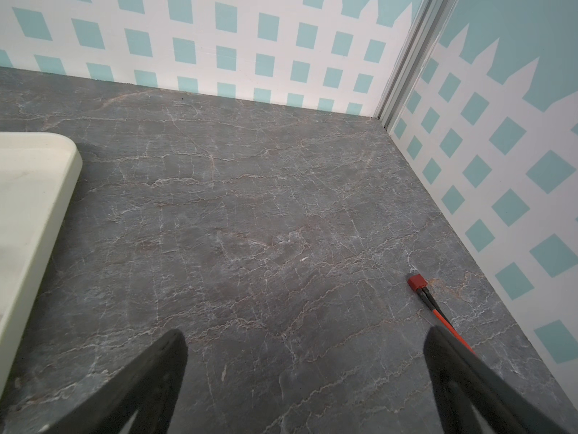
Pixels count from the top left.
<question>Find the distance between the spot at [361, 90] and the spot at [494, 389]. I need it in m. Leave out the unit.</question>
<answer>0.484</answer>
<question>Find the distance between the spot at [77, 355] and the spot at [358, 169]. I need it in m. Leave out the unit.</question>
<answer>0.318</answer>
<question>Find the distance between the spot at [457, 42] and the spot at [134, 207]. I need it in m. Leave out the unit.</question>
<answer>0.456</answer>
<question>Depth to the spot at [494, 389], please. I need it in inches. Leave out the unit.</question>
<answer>2.5</answer>
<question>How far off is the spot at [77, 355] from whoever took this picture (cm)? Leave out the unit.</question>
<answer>15.1</answer>
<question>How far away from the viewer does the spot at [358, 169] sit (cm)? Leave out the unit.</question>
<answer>33.4</answer>
